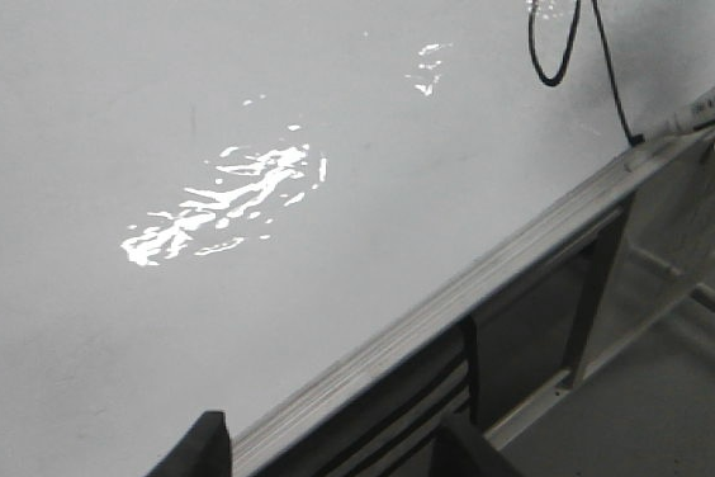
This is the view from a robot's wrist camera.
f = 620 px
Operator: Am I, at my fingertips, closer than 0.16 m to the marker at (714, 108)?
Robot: no
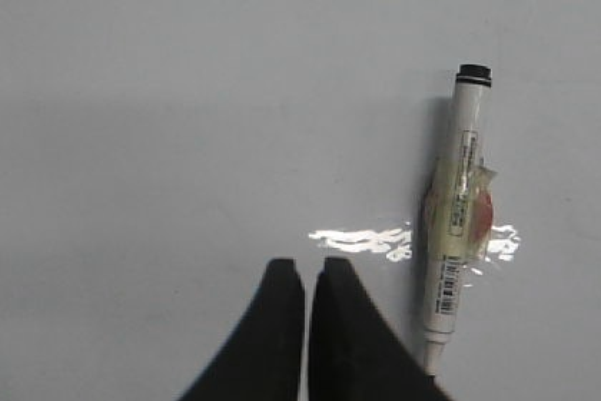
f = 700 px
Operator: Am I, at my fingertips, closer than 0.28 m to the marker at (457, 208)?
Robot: yes
